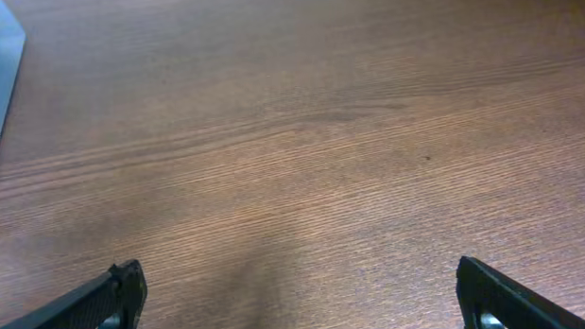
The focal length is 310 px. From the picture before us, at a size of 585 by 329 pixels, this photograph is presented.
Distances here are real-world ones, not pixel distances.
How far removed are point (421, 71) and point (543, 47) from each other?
143 mm

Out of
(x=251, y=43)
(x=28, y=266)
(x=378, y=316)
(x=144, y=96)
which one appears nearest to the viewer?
(x=378, y=316)

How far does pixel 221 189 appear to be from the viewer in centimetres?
23.9

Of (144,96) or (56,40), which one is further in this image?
(56,40)

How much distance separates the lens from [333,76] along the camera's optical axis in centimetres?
31.1

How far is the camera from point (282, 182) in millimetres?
241

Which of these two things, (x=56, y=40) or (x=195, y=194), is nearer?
(x=195, y=194)

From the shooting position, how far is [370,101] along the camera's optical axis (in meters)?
0.288

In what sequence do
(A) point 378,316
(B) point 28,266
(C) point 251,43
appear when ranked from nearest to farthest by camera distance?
(A) point 378,316 → (B) point 28,266 → (C) point 251,43

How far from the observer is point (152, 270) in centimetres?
20.6

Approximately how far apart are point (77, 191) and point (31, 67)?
199 millimetres

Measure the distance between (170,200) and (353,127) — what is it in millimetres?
164

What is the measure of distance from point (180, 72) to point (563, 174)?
0.357 m

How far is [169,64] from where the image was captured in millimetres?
332

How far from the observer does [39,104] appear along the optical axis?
0.303m

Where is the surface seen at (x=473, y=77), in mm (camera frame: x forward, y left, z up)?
(302, -179, 86)

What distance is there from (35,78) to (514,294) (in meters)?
0.433

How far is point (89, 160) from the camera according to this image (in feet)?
0.855

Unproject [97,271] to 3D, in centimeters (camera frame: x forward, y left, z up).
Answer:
(20.6, 13.2, -7.3)

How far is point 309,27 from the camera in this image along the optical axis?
1.185 feet

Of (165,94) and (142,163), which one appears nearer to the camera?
(142,163)

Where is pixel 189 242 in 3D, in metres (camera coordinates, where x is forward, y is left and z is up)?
(0.216, 0.073, -0.055)

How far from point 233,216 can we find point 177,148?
0.279 feet
